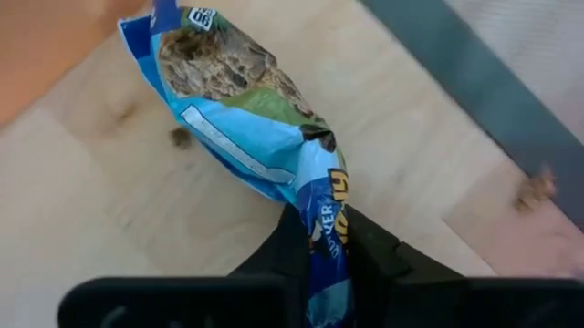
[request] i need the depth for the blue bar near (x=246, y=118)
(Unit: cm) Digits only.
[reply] 9.3
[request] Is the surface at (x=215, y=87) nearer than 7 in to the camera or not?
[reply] yes
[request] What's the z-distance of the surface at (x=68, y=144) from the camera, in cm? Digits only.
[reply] 10.9
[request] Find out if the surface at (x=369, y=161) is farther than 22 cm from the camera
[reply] no
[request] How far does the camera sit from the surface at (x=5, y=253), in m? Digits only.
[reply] 0.106
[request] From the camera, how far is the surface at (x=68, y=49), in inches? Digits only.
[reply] 4.3
